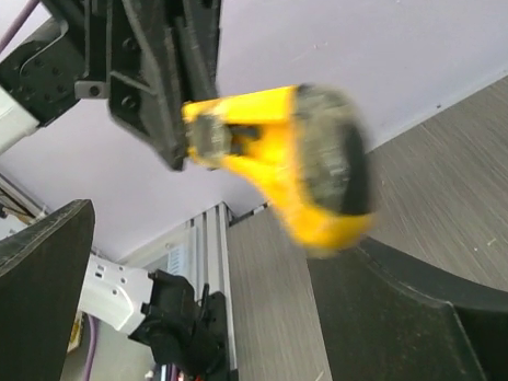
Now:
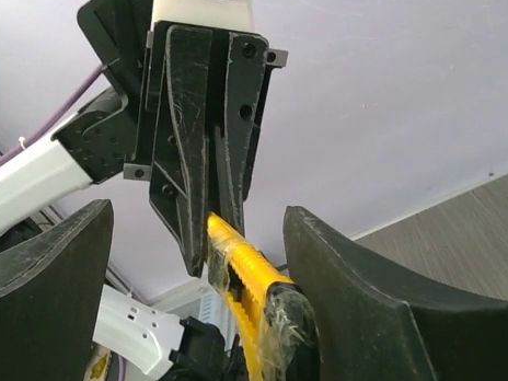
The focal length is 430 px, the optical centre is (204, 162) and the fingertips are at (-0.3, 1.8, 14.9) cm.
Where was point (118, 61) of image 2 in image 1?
out of view
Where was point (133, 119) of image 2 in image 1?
[75, 44]
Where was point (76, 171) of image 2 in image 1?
[19, 114]
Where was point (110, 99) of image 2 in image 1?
[47, 29]
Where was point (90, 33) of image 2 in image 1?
out of view
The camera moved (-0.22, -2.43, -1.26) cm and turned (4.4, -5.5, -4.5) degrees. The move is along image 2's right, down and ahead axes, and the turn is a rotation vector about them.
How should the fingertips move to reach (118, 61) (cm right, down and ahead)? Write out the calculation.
Same point in image 1: out of view, so can't triangulate
Estimated depth ~ 29.5 cm
Right of the camera = (x - centre x) * depth / focal length = (118 - 204) * 29.5 / 430 = -5.9 cm
Down from the camera = (y - centre y) * depth / focal length = (61 - 162) * 29.5 / 430 = -6.9 cm
From the fingertips = (right, down, depth) - fingertips = (-5.9, -6.9, 29.5) - (-0.3, 1.8, 14.9) = (-5.6, -8.7, 14.6) cm
Would closing now pinch that exact spot? no
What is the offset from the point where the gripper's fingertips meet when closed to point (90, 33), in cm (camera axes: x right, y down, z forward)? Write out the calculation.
Same point in image 1: out of view, so can't triangulate
Estimated depth ~ 29.4 cm
Right of the camera = (x - centre x) * depth / focal length = (90 - 204) * 29.4 / 430 = -7.8 cm
Down from the camera = (y - centre y) * depth / focal length = (33 - 162) * 29.4 / 430 = -8.8 cm
From the fingertips = (right, down, depth) - fingertips = (-7.8, -8.8, 29.4) - (-0.3, 1.8, 14.9) = (-7.5, -10.6, 14.5) cm
Would closing now pinch that exact spot? no
